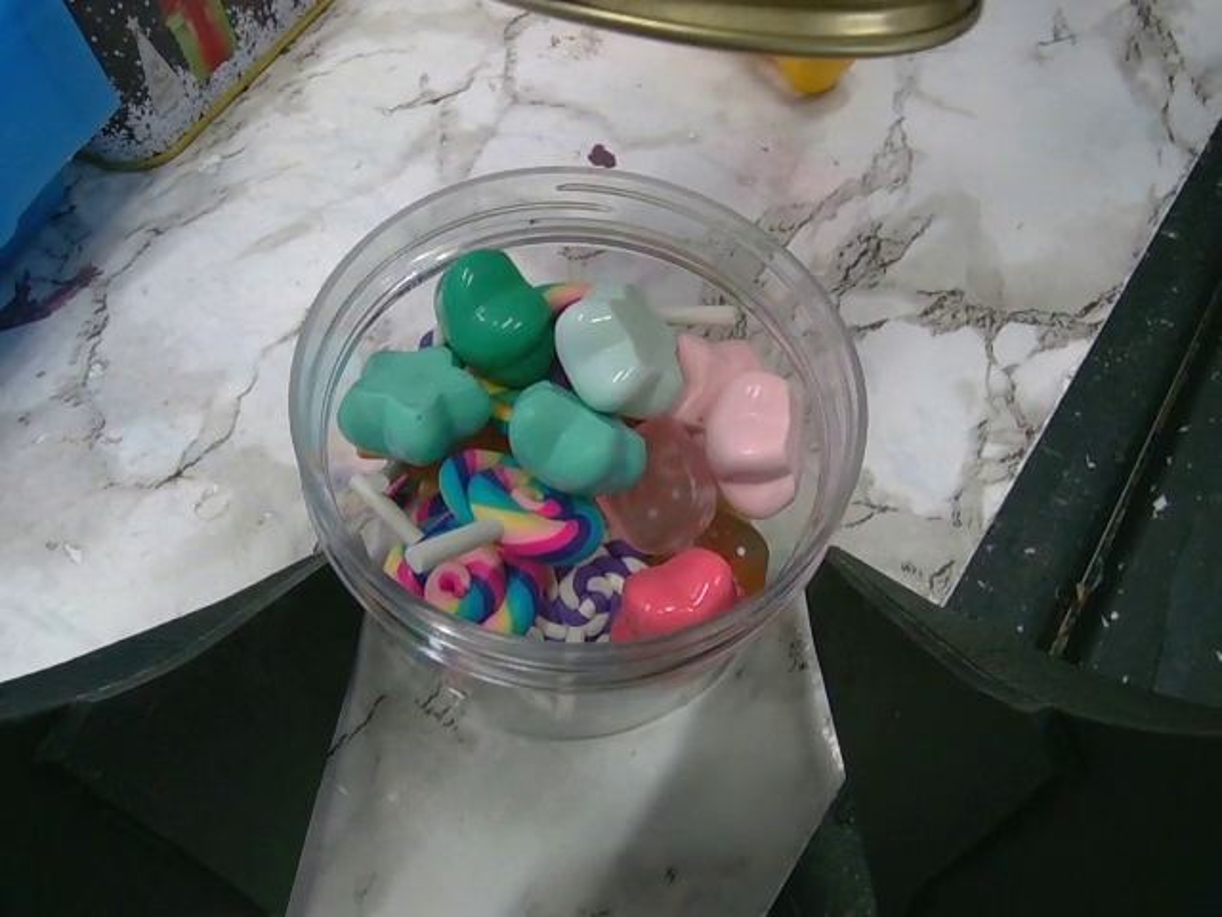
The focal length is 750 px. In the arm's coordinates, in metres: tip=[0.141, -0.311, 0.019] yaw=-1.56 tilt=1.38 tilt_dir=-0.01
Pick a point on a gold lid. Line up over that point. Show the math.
Gold lid: at (867, 37)
Going straight down, the gripper lands at: (583, 562)
Offset right in the picture ≈ 0.022 m
Offset up in the picture ≈ 0.016 m
Picture right, in the arm's axes = (cos(yaw), sin(yaw)) = (cos(-1.56), sin(-1.56)) = (0.011, -1.000)
Picture up, in the arm's axes = (-sin(yaw), cos(yaw)) = (1.000, 0.011)
Move = offset right · picture right + offset up · picture up = 0.022 · (0.011, -1.000) + 0.016 · (1.000, 0.011) = (0.016, -0.022) m
Target = tip + move = (0.141, -0.311) + (0.016, -0.022) = (0.157, -0.333) m
Length of the move = √(0.016² + (-0.022)²) = 0.027 m
Lined up before the move (within 0.02 m)? 0.027 ≥ 0.02, so no
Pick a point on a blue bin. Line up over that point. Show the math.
Blue bin: at (58, 96)
Going straight down, the gripper lands at: (583, 562)
Offset right in the picture ≈ -0.116 m
Offset up in the picture ≈ 0.091 m
Picture right, in the arm's axes = (cos(yaw), sin(yaw)) = (cos(-1.56), sin(-1.56)) = (0.011, -1.000)
Picture up, in the arm's axes = (-sin(yaw), cos(yaw)) = (1.000, 0.011)
Move = offset right · picture right + offset up · picture up = -0.116 · (0.011, -1.000) + 0.091 · (1.000, 0.011) = (0.090, 0.117) m
Target = tip + move = (0.141, -0.311) + (0.090, 0.117) = (0.231, -0.194) m
Length of the move = √(0.090² + 0.117²) = 0.148 m
Lined up before the move (within 0.02 m)? 0.148 ≥ 0.02, so no
